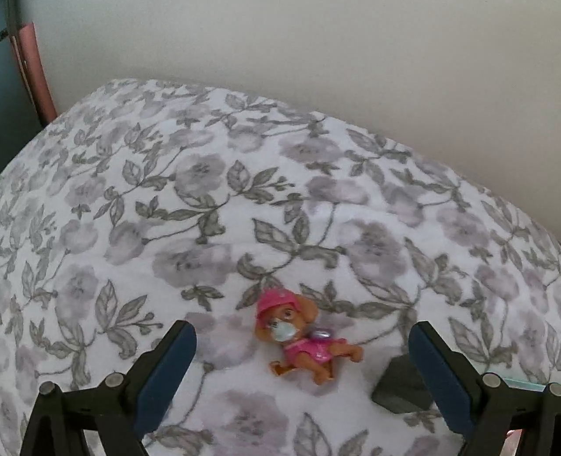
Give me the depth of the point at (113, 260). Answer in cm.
approx. 23.1 cm
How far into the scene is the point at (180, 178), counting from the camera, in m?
approx. 0.295 m
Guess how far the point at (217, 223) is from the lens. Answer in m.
approx. 0.258 m
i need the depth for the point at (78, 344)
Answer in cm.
approx. 17.8 cm
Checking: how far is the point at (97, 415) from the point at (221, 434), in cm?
approx. 14.1 cm
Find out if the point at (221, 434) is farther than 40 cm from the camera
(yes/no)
no
